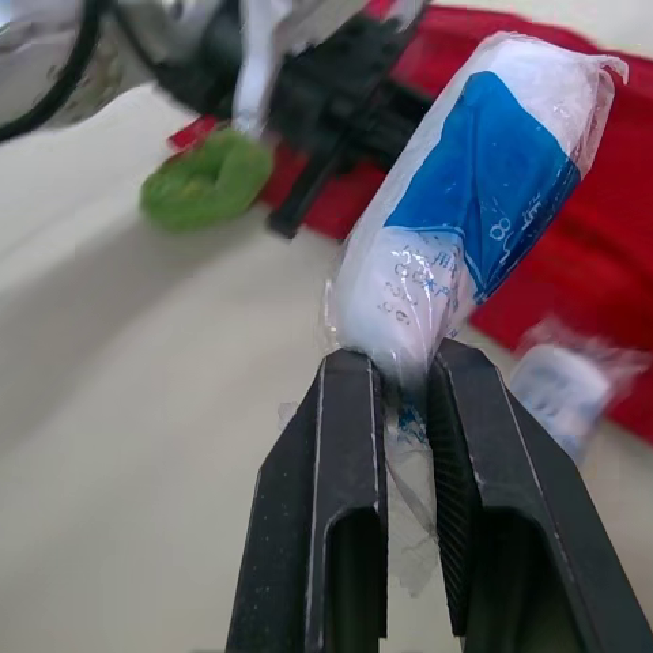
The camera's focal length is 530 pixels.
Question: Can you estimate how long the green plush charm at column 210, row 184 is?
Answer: 6.7 cm

